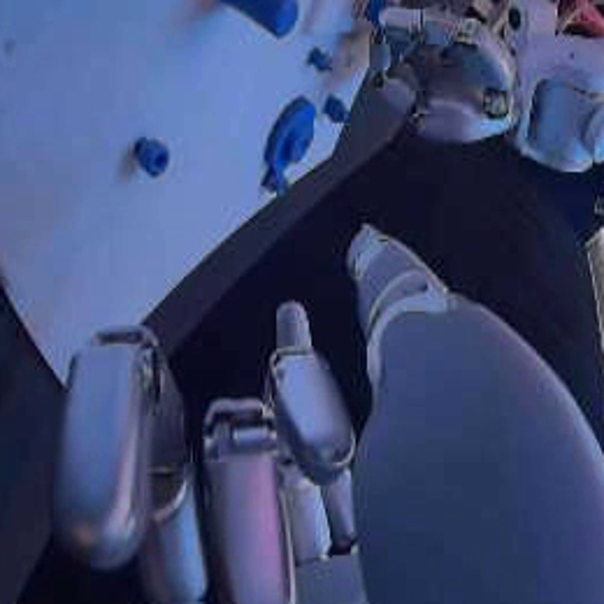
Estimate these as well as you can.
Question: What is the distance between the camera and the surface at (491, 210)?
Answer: 145 centimeters.

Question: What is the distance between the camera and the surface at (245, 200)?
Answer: 31 centimeters.

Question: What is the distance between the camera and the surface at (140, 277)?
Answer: 21 centimeters.

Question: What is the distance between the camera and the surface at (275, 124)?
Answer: 27 centimeters.

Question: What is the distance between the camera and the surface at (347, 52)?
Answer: 29 centimeters.

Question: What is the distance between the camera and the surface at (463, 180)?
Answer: 149 centimeters.

